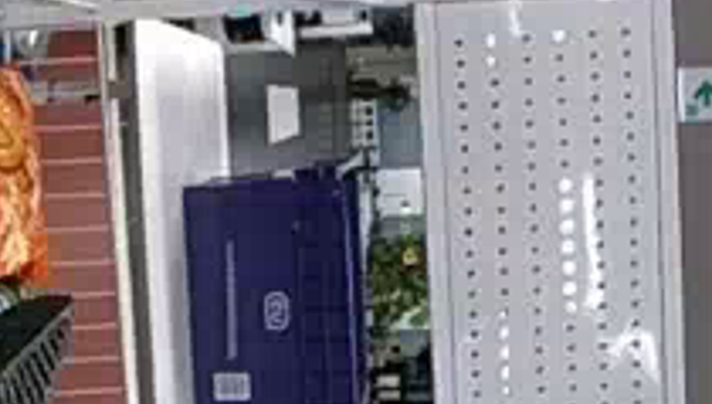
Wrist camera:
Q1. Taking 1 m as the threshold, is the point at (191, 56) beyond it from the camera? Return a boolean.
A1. True

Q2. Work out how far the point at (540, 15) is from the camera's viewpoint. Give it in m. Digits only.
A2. 0.52

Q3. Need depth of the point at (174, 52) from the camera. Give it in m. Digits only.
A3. 1.47

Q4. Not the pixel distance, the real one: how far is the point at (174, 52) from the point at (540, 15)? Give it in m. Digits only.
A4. 1.08

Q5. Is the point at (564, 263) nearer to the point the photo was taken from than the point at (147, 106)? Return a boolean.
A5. True

